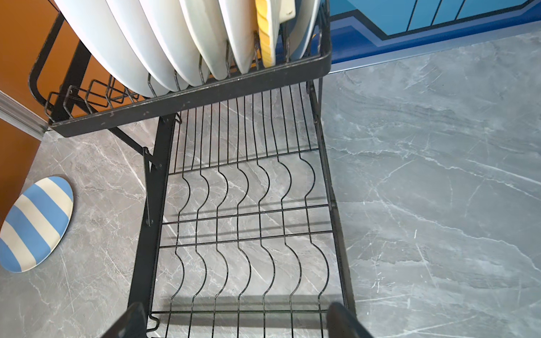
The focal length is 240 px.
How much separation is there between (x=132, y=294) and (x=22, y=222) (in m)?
0.413

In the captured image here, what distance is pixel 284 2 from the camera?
0.609 ft

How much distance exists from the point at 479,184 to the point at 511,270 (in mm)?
104

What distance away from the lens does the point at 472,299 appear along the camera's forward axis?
317 mm

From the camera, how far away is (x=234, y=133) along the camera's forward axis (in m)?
0.473

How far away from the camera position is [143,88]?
0.636 ft

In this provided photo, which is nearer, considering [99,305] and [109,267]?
[99,305]

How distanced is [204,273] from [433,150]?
0.394 m

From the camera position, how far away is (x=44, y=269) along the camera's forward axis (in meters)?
0.419

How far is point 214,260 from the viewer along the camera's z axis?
0.378m

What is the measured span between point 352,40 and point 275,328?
0.487 meters

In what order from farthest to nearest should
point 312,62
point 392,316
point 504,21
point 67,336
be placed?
1. point 504,21
2. point 67,336
3. point 392,316
4. point 312,62

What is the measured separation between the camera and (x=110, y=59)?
0.163 m

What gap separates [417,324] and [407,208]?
0.449 feet

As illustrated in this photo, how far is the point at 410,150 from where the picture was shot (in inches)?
16.06

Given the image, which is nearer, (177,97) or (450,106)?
(177,97)

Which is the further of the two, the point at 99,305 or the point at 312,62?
the point at 99,305

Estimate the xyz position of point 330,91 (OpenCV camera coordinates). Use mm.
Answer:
(107, -136, 483)

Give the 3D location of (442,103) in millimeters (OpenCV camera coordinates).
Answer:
(269, -96, 433)

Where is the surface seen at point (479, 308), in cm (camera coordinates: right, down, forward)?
(23.9, 15.2, 31.3)

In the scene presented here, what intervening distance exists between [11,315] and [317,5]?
0.682 m

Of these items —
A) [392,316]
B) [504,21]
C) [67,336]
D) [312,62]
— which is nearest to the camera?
[312,62]

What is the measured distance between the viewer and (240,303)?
1.133ft
